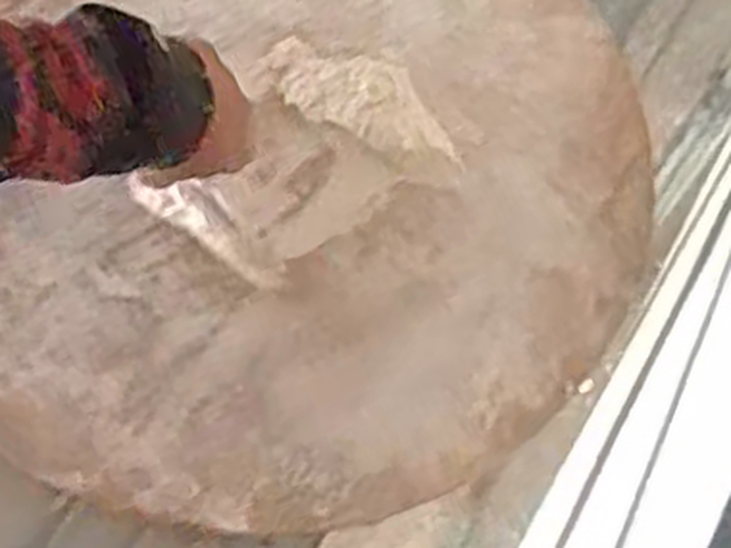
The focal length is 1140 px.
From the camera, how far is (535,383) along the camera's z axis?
2.773 feet

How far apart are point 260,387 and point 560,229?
10.30 inches

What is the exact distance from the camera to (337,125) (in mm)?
880

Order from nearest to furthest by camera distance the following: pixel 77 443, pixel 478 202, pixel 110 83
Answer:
pixel 110 83, pixel 77 443, pixel 478 202

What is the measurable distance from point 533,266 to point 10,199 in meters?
0.40

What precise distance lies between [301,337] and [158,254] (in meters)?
0.12

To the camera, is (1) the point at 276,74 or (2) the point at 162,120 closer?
(2) the point at 162,120

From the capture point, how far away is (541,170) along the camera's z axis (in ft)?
2.98

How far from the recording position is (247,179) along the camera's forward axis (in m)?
0.89

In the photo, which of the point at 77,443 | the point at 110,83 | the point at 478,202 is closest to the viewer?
the point at 110,83

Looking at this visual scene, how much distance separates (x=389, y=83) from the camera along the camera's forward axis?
87.4 cm

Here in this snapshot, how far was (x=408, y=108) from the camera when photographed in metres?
0.88

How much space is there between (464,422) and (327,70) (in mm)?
291

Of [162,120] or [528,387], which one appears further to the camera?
[528,387]

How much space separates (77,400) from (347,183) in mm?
262

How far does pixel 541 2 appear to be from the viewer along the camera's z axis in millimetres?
981

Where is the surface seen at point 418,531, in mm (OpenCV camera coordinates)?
(121, 608, 2737)

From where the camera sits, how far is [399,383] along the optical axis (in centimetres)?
82.6

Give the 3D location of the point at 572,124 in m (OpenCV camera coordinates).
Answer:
(0.162, -0.119, 0.929)

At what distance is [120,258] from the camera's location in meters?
0.84

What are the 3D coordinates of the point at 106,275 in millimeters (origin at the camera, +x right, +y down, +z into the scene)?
(-193, 2, 837)

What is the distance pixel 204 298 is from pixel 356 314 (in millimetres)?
113

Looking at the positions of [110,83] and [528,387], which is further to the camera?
[528,387]
